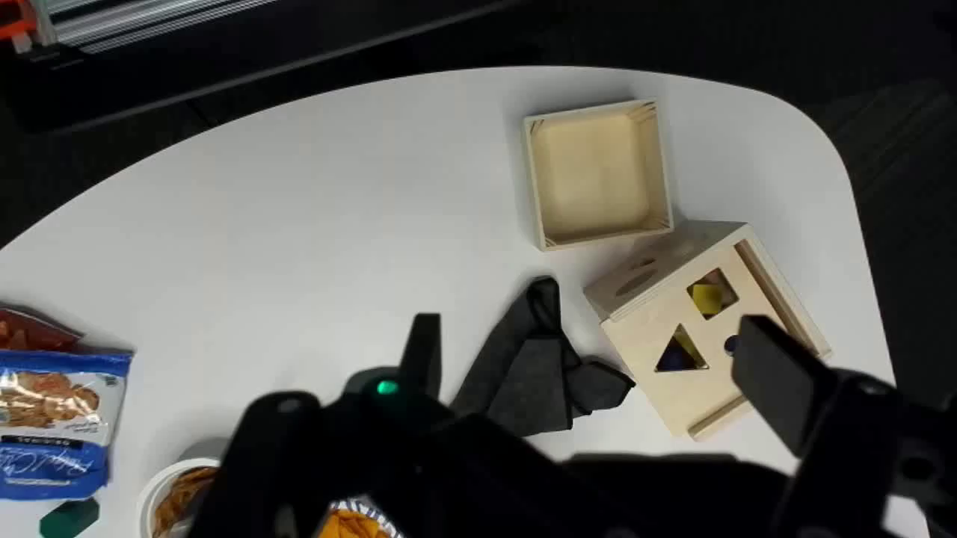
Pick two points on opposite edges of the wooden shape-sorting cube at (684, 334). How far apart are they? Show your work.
Real span ~ 15.8 cm
Opposite edges: (630, 370), (779, 272)
Apparent span = sqrt((779 - 630)**2 + (370 - 272)**2) = 178 px
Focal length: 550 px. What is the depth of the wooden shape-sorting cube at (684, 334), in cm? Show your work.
Depth = focal length * real span / apparent span = 550 * 15.8 / 178 = 48.8 cm
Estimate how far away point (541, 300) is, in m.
0.58
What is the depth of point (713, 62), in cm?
125.8
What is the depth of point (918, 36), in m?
1.25
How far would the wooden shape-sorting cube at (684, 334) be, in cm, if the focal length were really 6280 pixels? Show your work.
Depth = focal length * real span / apparent span = 6280 * 15.8 / 178 = 557.4 cm
